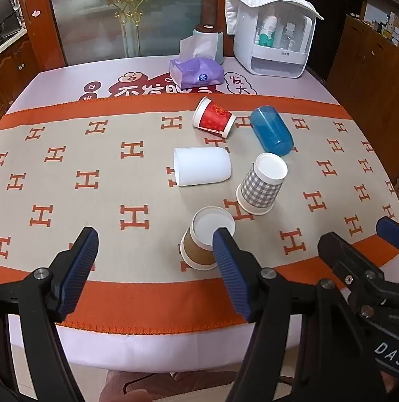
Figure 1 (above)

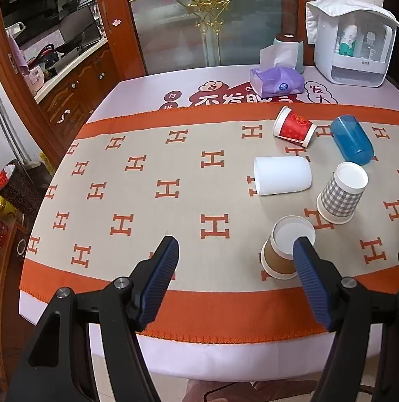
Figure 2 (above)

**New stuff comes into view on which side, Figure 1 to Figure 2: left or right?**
Left

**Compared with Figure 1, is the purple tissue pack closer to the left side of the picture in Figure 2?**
No

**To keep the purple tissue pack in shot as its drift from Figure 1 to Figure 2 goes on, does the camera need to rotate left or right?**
Right

